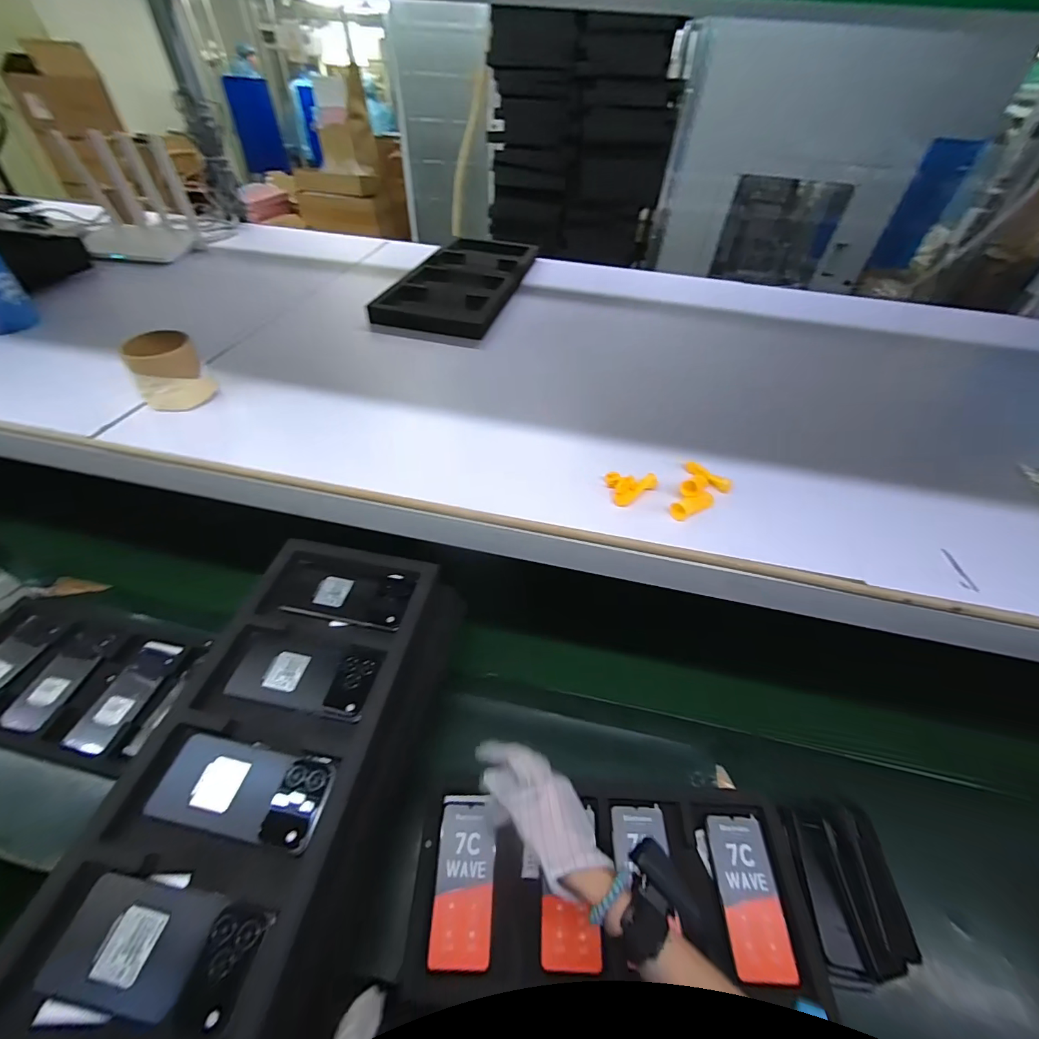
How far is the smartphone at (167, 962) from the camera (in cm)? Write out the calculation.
Edge pixels: (30, 1026), (275, 915)
Physical size across the view ≈ 21.4 cm
Size in pixels = √((275 − 30)² + (1026 − 915)²) = 269 px
Focal length ≈ 440 px
Distance = focal length × physical size / size in pixels = 440 × 21.4 / 269 = 35.0 cm
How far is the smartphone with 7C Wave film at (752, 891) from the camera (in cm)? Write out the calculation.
Edge pixels: (730, 815), (770, 985)
Physical size across the view ≈ 22.4 cm
Size in pixels = √((770 − 730)² + (985 − 815)²) = 175 px
Distance = focal length × physical size / size in pixels = 440 × 22.4 / 175 = 56.3 cm
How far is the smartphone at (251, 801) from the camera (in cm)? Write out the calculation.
Edge pixels: (165, 772), (323, 809)
Physical size across the view ≈ 15.6 cm
Size in pixels = √((323 − 165)² + (809 − 772)²) = 162 px
Distance = focal length × physical size / size in pixels = 440 × 15.6 / 162 = 42.4 cm
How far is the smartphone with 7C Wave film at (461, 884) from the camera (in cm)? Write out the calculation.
Edge pixels: (467, 795), (457, 973)
Physical size across the view ≈ 22.7 cm
Size in pixels = √((467 − 457)² + (973 − 795)²) = 178 px
Distance = focal length × physical size / size in pixels = 440 × 22.7 / 178 = 56.1 cm
